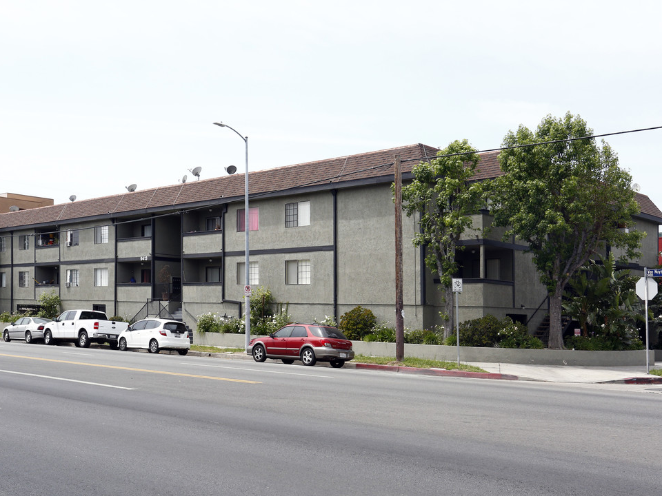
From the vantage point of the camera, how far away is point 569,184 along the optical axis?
23.2 m

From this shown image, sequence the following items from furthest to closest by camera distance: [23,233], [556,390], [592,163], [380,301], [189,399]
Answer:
[23,233]
[380,301]
[592,163]
[556,390]
[189,399]

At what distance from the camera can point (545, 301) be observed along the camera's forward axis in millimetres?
32011

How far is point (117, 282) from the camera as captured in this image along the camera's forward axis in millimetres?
42102

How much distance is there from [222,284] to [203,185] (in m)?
5.77

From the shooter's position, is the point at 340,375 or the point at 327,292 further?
the point at 327,292

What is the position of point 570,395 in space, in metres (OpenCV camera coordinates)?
(5.23, 3.23, 14.95)

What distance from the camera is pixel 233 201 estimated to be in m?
34.7

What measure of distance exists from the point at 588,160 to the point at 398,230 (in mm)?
7038

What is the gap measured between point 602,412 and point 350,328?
16.8m

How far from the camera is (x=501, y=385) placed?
17.4 metres

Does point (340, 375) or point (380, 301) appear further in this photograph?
point (380, 301)

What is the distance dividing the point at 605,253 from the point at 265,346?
20.7 meters

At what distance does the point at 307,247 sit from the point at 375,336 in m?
6.43

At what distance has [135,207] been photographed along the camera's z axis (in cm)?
4066

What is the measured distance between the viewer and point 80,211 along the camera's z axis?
1761 inches

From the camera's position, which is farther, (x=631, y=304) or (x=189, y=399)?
(x=631, y=304)

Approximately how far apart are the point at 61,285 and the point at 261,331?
20936 millimetres

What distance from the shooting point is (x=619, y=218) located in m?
24.3

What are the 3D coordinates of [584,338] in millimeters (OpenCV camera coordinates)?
(9391, 3361, 25390)

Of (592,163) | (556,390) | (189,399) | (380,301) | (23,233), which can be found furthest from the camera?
(23,233)

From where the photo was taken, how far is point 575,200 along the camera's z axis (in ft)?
78.4

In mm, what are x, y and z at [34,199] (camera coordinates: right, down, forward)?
(-34038, -5574, 77519)
